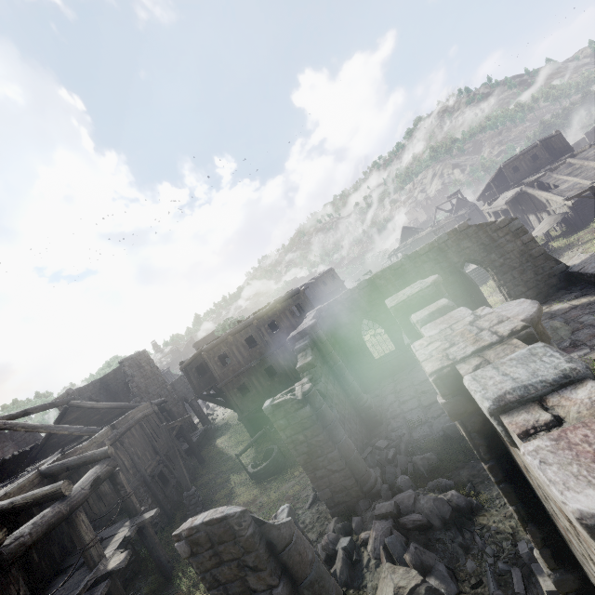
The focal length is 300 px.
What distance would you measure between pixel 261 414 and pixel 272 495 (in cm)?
924

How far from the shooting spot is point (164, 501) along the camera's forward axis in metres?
15.9

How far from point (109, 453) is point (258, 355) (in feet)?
41.1

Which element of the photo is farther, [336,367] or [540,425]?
[336,367]

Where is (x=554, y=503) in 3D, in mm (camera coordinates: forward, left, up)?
(2512, -2170, -1739)

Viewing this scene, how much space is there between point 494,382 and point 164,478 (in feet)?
65.6

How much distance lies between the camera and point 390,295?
17.7 metres

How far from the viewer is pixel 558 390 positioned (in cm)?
242

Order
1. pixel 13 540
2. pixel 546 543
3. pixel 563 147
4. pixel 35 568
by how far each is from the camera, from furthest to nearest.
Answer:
pixel 563 147, pixel 35 568, pixel 13 540, pixel 546 543

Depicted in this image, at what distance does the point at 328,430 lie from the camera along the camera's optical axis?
375 inches

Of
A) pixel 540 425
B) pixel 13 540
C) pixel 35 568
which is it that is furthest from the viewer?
pixel 35 568

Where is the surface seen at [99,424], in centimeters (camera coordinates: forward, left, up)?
(1978, 1320, -844)

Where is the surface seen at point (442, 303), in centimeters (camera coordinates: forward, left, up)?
(602, -293, -12)

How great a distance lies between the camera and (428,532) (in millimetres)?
7266

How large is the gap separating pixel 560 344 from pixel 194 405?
34.5 metres

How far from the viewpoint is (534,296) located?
658 inches

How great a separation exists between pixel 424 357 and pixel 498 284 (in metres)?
16.3

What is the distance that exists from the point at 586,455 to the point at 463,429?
2.17 m

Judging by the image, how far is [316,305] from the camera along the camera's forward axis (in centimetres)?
4866

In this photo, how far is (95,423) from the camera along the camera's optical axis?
64.9ft

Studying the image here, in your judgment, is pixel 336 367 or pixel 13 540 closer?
pixel 13 540

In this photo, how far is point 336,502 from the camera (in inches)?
374

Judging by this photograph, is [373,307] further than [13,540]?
Yes
